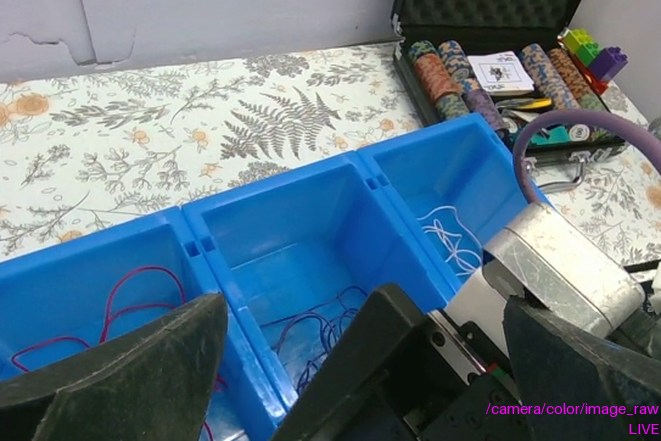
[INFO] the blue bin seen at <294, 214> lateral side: Left.
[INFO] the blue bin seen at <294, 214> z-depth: 42 cm.
